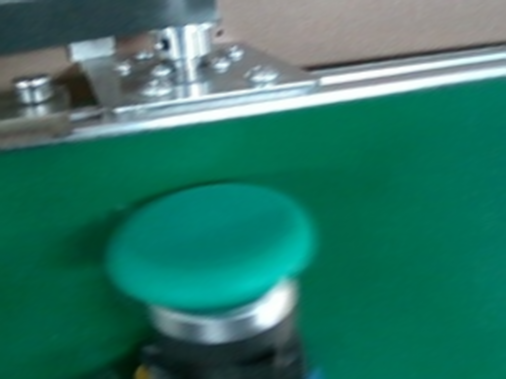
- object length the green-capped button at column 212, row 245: 1.7 inches.
